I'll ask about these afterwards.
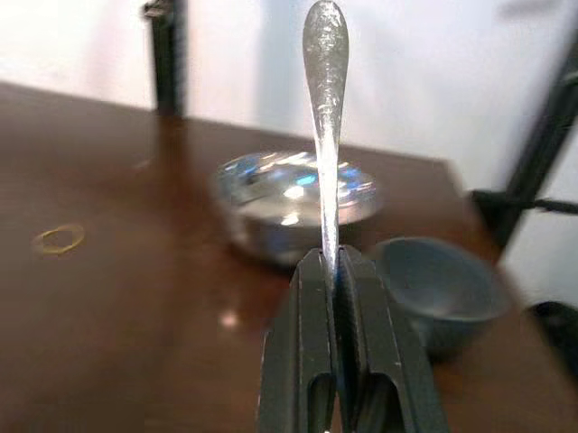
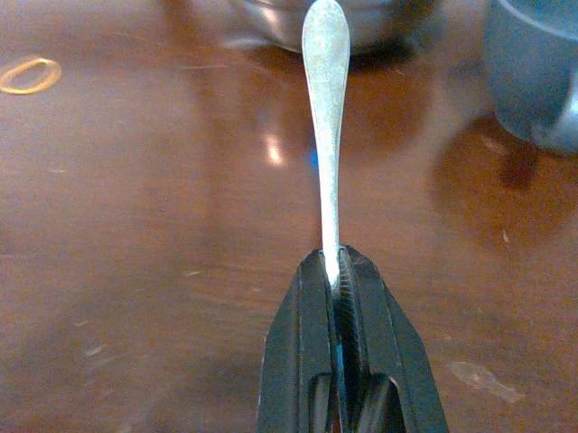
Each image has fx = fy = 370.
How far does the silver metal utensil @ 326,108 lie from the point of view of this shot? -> About 11.3 centimetres.
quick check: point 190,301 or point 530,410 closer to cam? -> Point 530,410.
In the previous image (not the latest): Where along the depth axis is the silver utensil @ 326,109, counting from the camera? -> About 11.6 centimetres.
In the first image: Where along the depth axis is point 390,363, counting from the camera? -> About 6.7 centimetres.
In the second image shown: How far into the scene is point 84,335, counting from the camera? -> About 14.3 centimetres.
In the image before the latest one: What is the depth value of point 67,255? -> About 31.9 centimetres.
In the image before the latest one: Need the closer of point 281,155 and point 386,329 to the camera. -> Point 386,329.
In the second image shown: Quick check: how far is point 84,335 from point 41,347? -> About 1.6 centimetres.
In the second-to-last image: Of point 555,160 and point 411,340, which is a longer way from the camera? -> Point 555,160.
